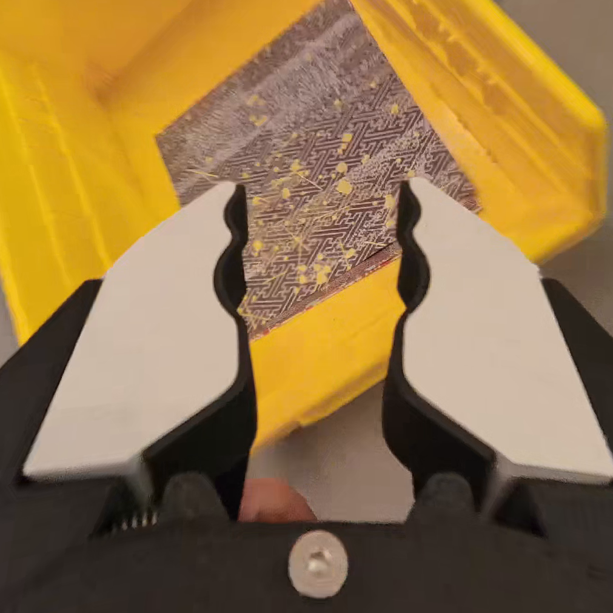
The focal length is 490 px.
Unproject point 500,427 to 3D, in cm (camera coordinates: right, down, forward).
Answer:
(2.6, 1.6, 6.9)

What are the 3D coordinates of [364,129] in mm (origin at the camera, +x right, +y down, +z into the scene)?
(32, -98, 256)

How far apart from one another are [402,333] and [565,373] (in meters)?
0.025

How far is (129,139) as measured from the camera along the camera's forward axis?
1.098 feet

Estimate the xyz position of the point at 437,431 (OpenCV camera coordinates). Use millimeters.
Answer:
(18, 16, 70)

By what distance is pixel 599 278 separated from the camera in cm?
20.7

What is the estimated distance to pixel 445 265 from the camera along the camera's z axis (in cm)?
9.3

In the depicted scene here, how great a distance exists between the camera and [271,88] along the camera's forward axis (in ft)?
0.931

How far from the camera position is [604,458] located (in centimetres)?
6.5

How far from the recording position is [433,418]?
7.0cm

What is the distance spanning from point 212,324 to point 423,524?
44 millimetres

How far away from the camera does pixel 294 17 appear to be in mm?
279

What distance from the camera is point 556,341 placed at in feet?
0.259

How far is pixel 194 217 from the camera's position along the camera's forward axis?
0.352 feet
